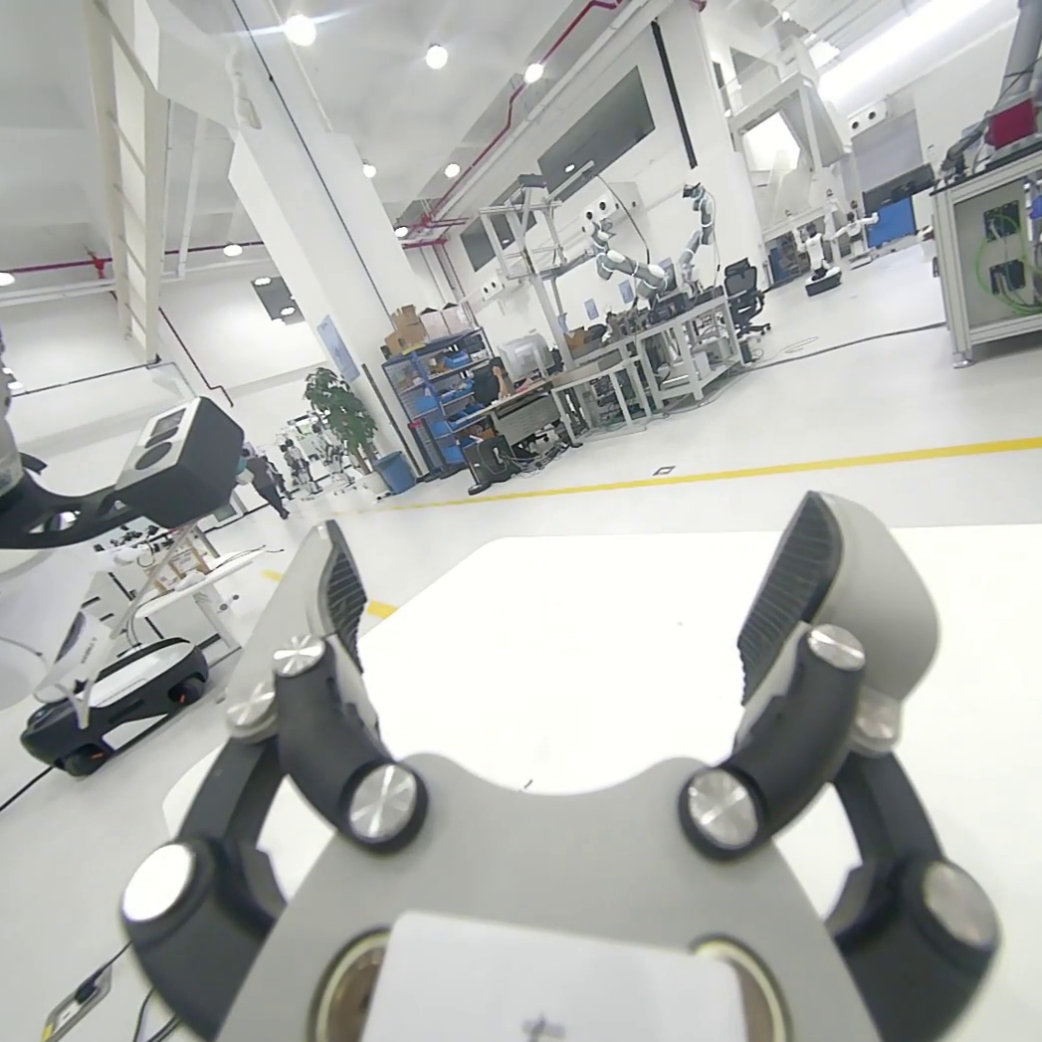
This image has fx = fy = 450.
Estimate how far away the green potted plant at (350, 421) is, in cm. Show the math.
Physical span ≈ 128.5 cm
Endpoints: (311, 374), (376, 453)
Apparent span = √((376 - 311)² + (453 - 374)²) = 102 px
Distance = focal length × physical span / apparent span = 450 × 128.5 / 102 = 566.9 cm
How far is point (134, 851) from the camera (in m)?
1.514
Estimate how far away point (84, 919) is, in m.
1.319
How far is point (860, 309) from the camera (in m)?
4.849
